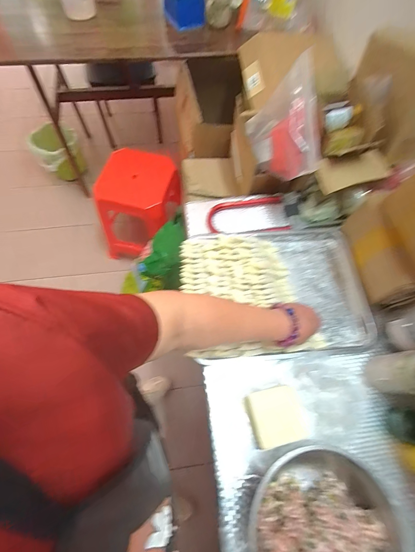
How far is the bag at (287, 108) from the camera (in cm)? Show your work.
Opposite edges: (300, 54), (312, 173)
Physical size ≈ 26.7 cm
Size in pixels = sqrt((312 - 300)^2 + (173 - 54)^2) = 120 px
Focal length ≈ 270 px
Distance from the camera = focal length * physical size / size in pixels = 270 * 26.7 / 120 = 60.1 cm
